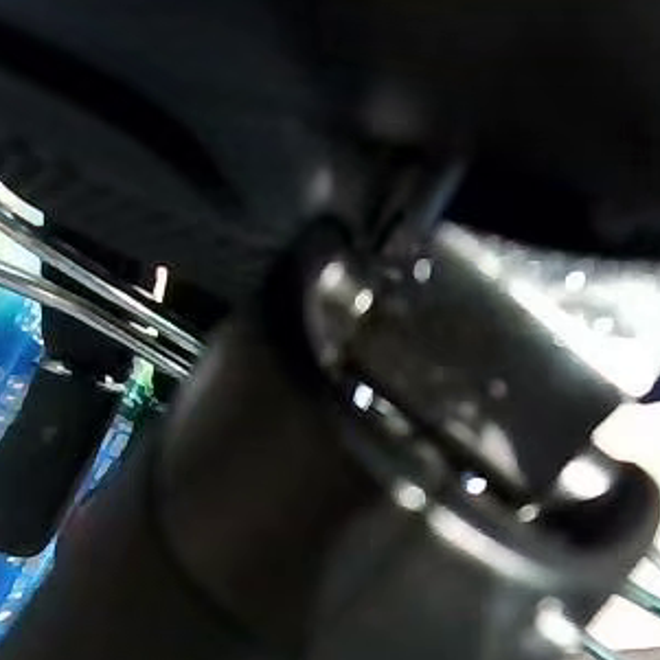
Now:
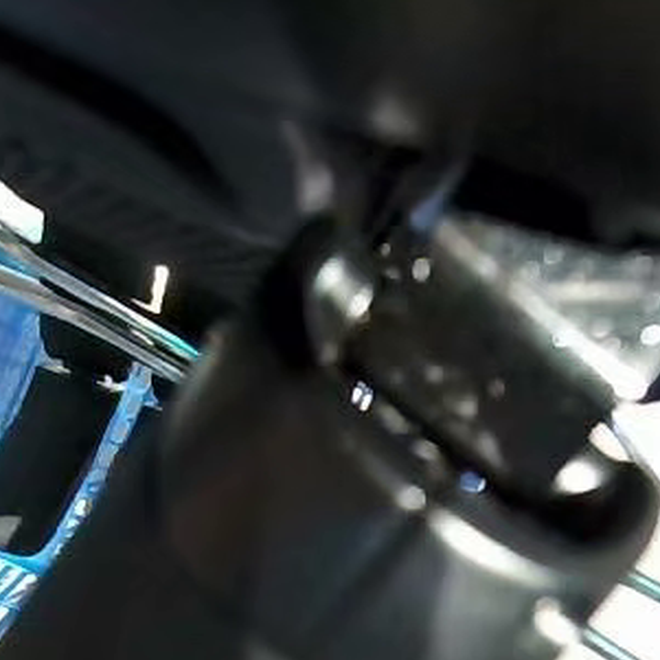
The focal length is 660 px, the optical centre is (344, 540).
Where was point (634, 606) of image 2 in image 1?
out of view
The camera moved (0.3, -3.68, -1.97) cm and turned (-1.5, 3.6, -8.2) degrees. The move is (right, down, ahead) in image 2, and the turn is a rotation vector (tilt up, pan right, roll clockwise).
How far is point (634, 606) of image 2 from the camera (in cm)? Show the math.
Same point in image 1: out of view, so can't triangulate
Depth ≈ 98.4 cm
